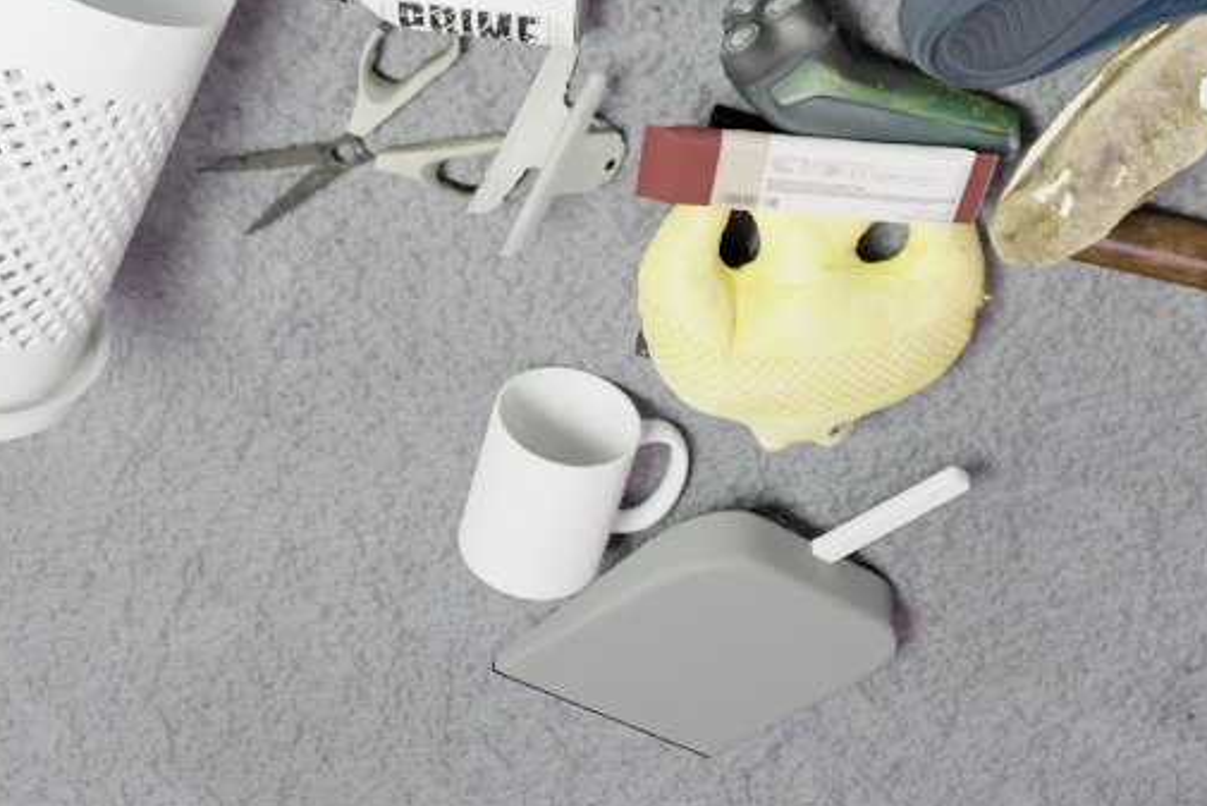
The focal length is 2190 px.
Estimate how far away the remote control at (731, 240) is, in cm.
106.0
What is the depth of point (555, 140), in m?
0.994
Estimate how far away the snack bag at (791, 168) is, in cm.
98.8
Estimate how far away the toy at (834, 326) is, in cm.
104.6
